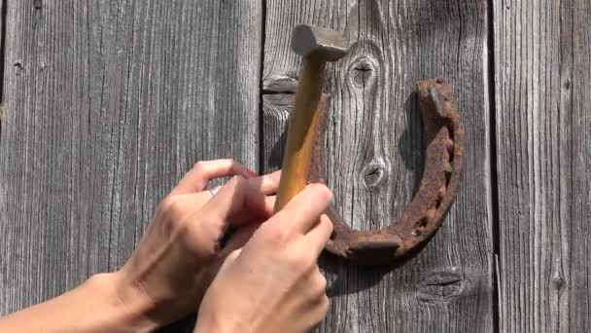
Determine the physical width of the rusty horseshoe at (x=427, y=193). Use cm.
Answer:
13.1 cm.
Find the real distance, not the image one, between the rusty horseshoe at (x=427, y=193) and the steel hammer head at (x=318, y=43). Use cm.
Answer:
21.8 cm.
